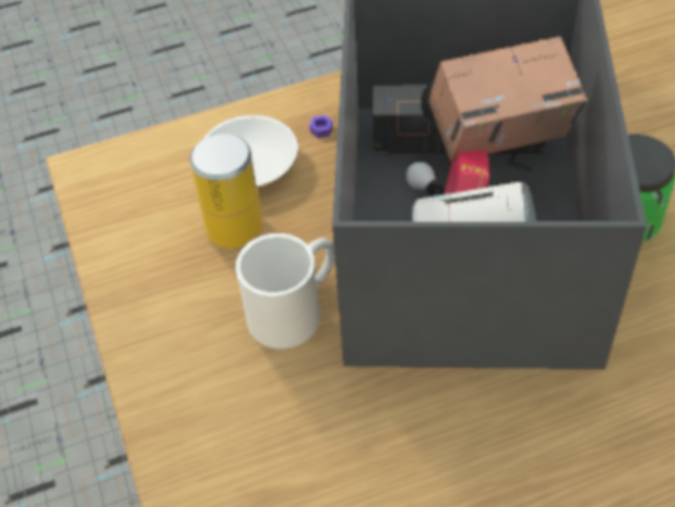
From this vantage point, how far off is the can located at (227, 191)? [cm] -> 104.4
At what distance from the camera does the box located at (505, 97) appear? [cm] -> 96.6
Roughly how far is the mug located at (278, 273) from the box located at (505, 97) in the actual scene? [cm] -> 29.6
